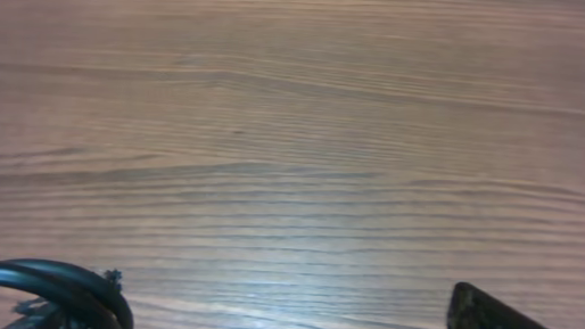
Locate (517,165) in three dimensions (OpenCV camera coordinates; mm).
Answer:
(202, 1, 333)

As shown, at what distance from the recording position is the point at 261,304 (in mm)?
269

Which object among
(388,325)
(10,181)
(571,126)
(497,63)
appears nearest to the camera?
(388,325)

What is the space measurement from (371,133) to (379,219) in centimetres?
8.4

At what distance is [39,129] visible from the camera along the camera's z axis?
33.8 cm

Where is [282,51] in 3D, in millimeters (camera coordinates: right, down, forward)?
(-10, -120, 393)

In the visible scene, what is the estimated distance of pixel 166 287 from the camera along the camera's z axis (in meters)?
0.27

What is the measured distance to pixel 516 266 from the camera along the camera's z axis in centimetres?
28.8

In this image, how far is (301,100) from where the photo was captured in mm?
362

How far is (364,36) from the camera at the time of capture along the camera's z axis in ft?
1.33

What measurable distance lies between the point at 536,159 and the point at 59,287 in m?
0.38

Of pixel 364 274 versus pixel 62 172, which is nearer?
pixel 364 274

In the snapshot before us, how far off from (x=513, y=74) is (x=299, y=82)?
22.5cm

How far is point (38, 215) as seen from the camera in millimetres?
297

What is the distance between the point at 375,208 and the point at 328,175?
4.8 centimetres

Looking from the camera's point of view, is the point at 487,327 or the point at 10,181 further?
the point at 10,181

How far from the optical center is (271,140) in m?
0.34

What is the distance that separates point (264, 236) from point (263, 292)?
0.141 ft

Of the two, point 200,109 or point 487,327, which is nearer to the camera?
point 487,327

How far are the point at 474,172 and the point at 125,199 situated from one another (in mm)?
302

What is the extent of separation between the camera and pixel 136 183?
0.31 metres

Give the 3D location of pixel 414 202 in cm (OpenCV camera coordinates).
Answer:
(10.3, 3.2, 31.3)

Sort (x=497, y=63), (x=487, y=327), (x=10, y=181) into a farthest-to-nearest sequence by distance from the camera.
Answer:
(x=497, y=63) > (x=10, y=181) > (x=487, y=327)
